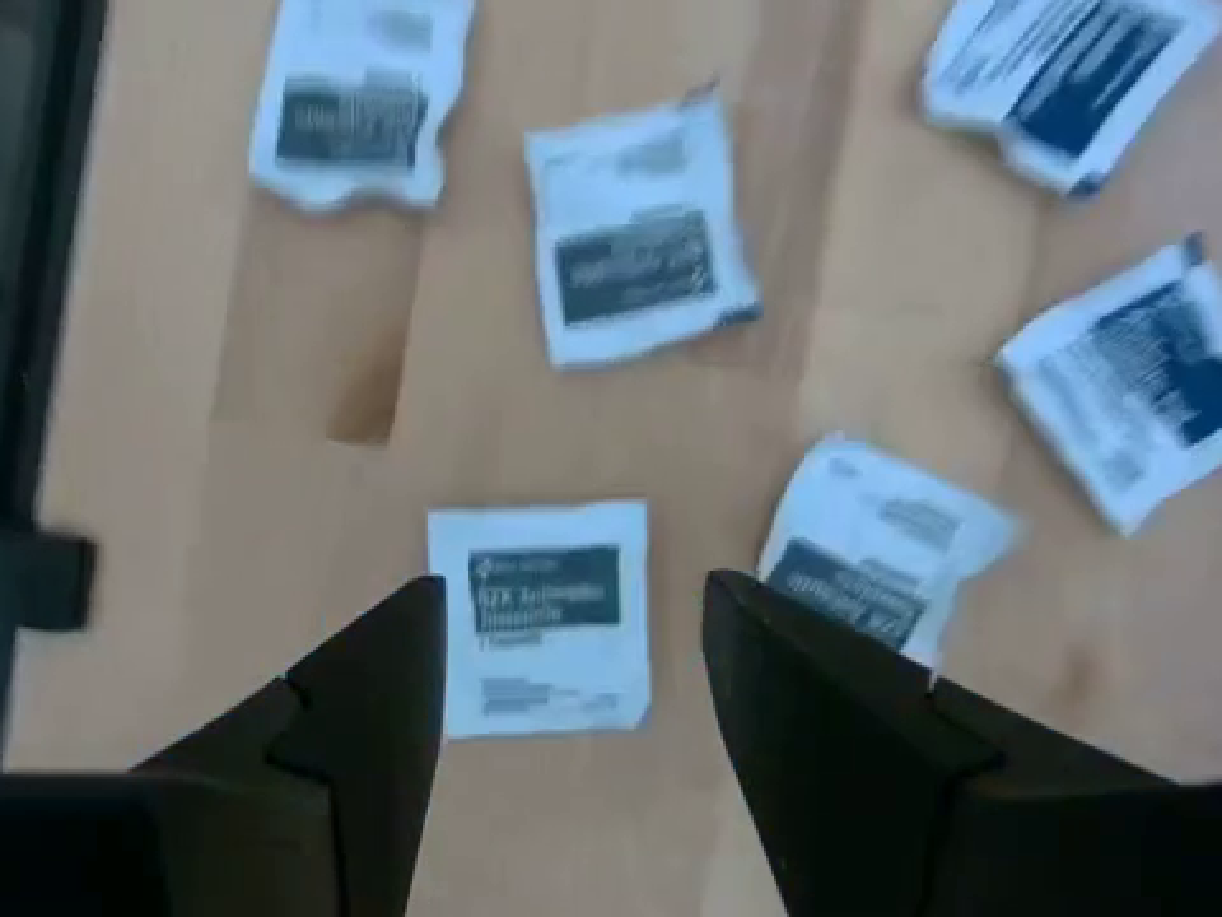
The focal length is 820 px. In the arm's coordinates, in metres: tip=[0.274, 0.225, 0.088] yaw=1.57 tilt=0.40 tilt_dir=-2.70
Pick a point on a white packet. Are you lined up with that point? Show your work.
White packet: pixel (543, 564)
Where the gripper would land: (602, 544)
Offset right in the picture ≈ -0.014 m
Offset up in the picture ≈ -0.005 m
Picture right, in the arm's axes = (cos(yaw), sin(yaw)) = (cos(1.57), sin(1.57)) = (0.001, 1.000)
Picture up, in the arm's axes = (-sin(yaw), cos(yaw)) = (-1.000, 0.001)
Move = offset right × picture right + offset up × picture up = -0.014 × (0.001, 1.000) + (-0.005) × (-1.000, 0.001) = (0.005, -0.014) m
New position = tip + move = (0.274, 0.225) + (0.005, -0.014) = (0.279, 0.211) m
Length of the move = √(0.005² + (-0.014)²) = 0.015 m
Lined up (within 0.02 m)? 0.015 < 0.02, so yes
